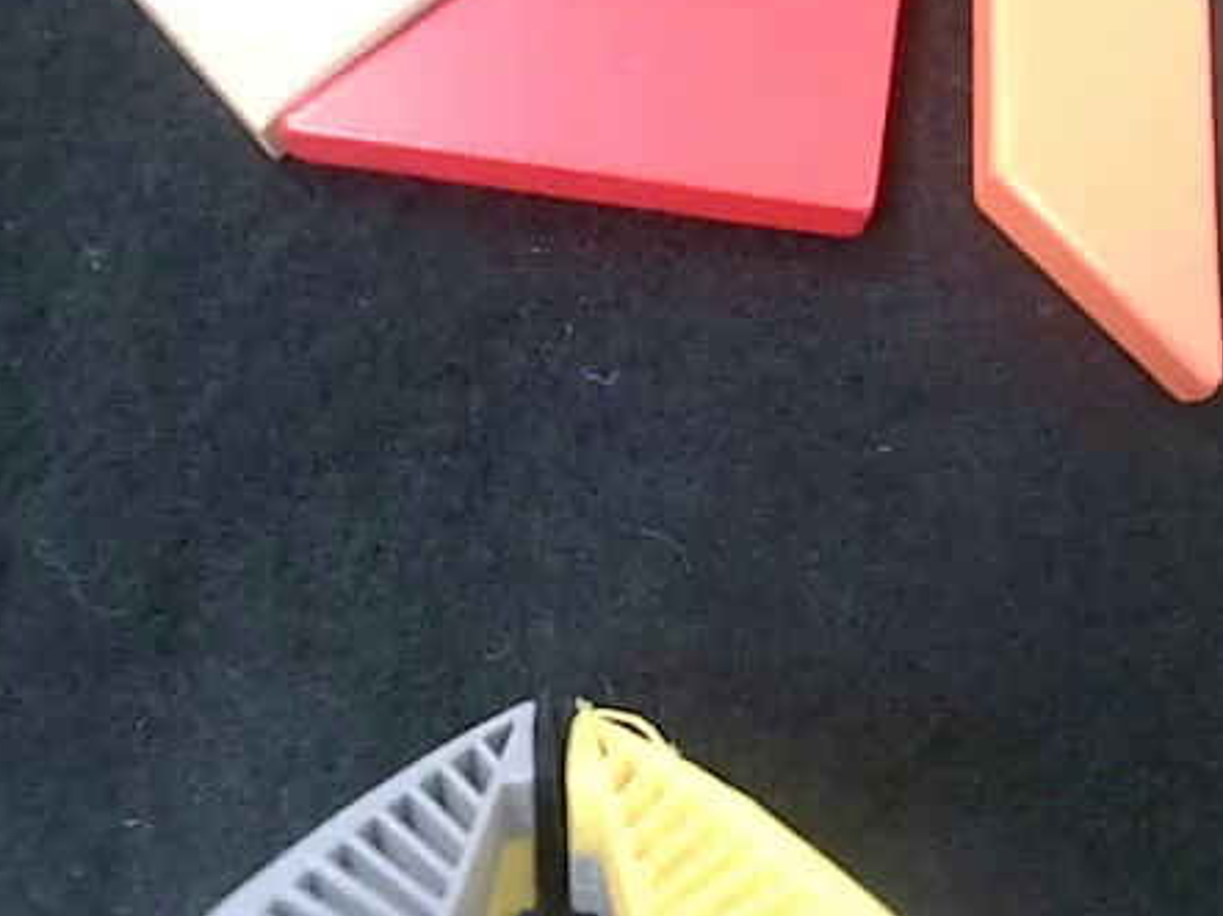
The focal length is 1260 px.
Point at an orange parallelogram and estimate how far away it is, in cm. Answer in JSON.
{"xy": [1091, 109], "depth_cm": 14.7}
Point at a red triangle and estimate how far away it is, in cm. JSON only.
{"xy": [698, 42], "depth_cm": 15.2}
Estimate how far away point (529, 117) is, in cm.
15.1
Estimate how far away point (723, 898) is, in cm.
10.1
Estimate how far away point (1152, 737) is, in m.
0.14
